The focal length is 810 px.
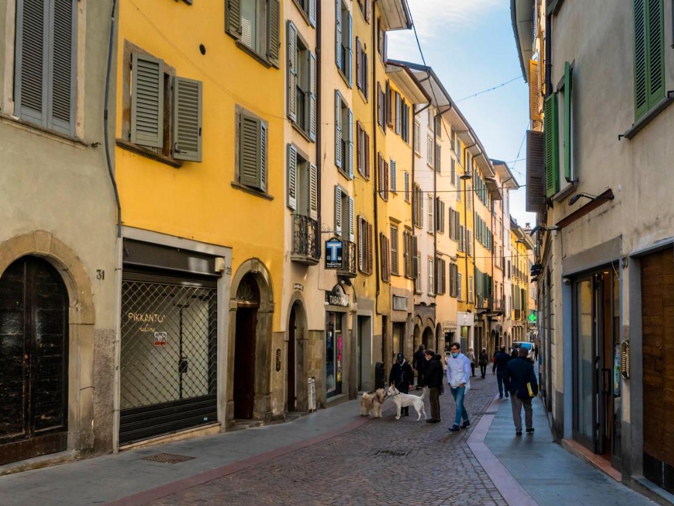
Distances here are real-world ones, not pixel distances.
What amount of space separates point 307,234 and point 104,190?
866cm

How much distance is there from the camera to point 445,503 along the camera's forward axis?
9116 millimetres

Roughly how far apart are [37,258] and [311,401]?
1094 cm

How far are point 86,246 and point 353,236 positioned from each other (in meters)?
14.7

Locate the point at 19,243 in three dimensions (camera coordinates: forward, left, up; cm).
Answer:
(985, 385, 11)

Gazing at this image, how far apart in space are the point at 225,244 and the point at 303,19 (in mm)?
7953

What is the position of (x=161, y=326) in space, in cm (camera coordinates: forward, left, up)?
(1348, 292, -122)

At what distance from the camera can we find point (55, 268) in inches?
423

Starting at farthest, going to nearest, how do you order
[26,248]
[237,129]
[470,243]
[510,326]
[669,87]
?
[510,326], [470,243], [237,129], [26,248], [669,87]

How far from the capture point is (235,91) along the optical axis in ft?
52.5

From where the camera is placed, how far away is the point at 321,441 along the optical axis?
48.6 ft

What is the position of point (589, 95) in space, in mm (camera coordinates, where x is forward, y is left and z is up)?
(11903, -3676, 2286)

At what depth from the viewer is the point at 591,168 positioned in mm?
11770

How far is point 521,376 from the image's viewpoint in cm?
1525

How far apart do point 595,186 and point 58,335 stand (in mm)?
7682

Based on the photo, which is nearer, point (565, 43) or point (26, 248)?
point (26, 248)

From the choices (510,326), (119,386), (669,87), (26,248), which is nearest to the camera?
(669,87)

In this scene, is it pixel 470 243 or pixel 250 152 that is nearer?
pixel 250 152

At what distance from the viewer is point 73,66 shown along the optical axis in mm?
11037

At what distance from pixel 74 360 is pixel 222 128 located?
19.3 ft

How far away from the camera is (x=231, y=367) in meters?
15.5

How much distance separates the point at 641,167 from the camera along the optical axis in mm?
9244

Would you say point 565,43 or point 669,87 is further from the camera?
point 565,43
